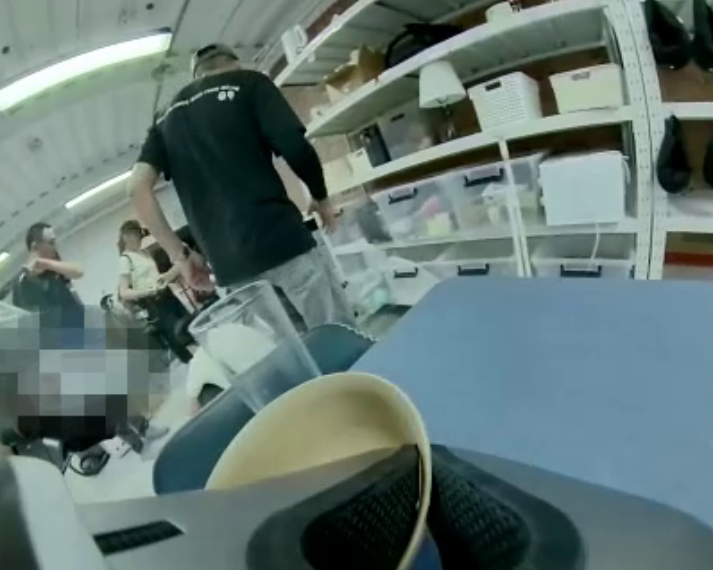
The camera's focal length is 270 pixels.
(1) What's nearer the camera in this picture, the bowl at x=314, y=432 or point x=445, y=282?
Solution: the bowl at x=314, y=432
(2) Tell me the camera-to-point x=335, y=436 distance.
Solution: 13.7 centimeters
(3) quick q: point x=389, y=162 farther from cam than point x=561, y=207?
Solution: yes
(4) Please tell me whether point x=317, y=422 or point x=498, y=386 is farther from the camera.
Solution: point x=498, y=386
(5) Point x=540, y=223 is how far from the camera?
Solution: 93.3 centimeters
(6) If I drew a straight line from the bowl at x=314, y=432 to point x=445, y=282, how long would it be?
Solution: 30.6 centimeters
